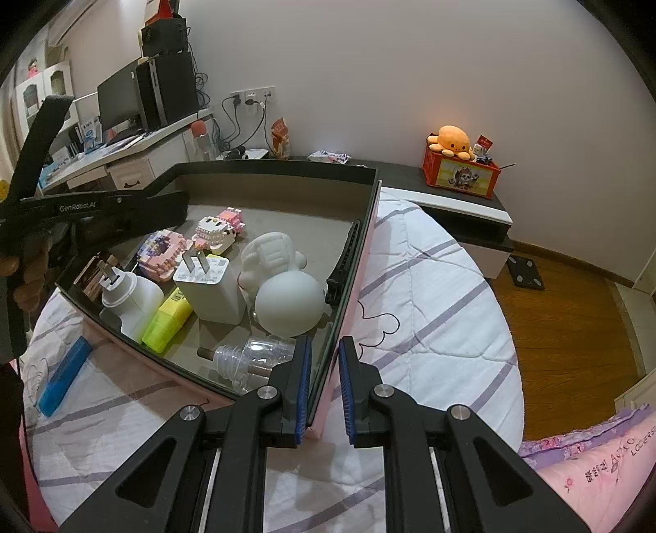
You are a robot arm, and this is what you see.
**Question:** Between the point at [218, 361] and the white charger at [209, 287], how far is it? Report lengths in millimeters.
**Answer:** 47 millimeters

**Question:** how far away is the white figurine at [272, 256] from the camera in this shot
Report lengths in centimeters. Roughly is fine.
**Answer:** 16 centimeters

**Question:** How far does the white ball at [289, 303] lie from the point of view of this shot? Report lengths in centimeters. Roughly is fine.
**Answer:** 15 centimeters

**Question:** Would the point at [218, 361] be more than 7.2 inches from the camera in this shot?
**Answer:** No

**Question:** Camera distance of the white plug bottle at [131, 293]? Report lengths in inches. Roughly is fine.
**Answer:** 6 inches

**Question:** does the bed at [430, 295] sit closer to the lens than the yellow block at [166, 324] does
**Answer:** No

